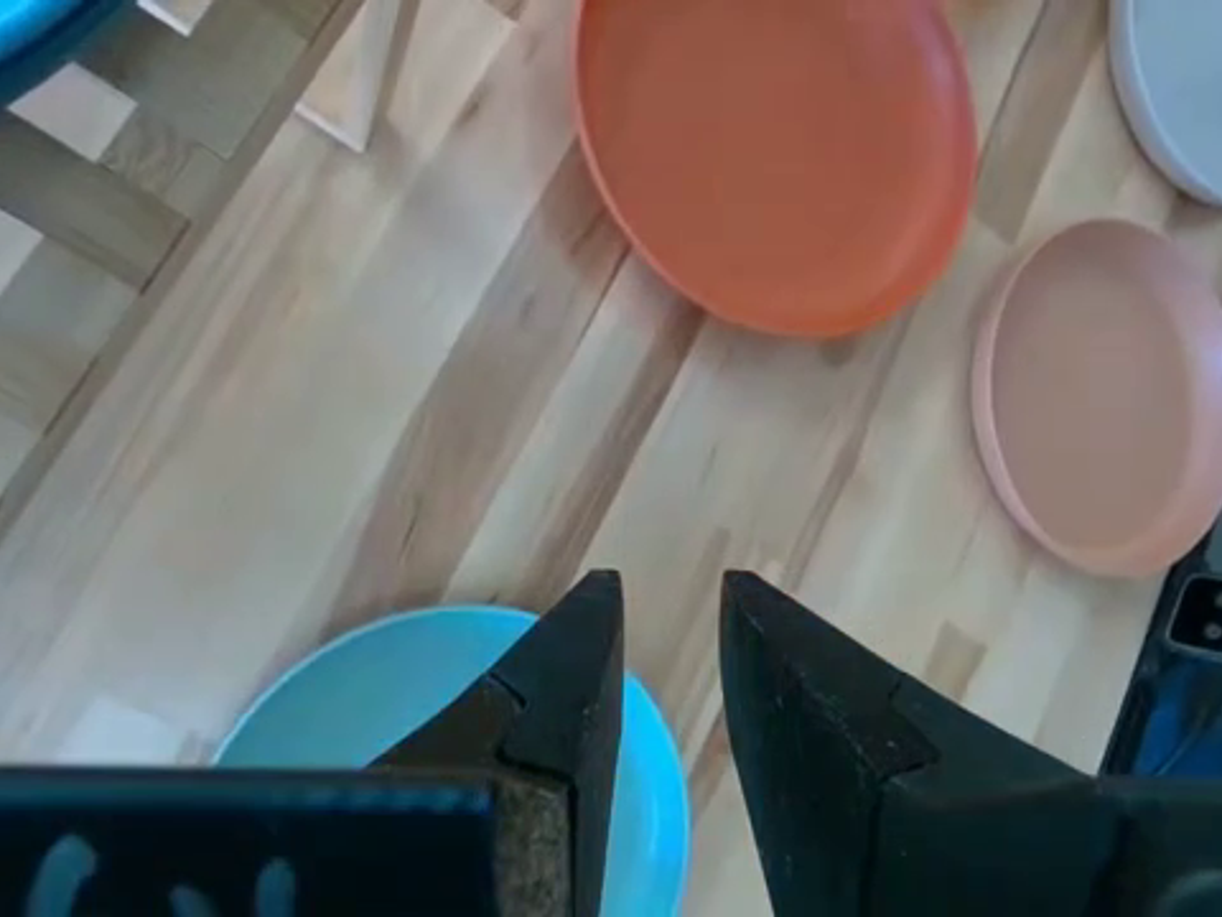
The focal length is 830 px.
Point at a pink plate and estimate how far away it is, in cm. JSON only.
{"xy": [1106, 360], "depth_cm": 45.1}
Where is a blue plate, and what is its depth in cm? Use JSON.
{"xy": [372, 686], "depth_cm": 30.3}
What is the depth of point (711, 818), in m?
0.358
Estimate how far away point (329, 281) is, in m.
0.308
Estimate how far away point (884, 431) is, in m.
0.396
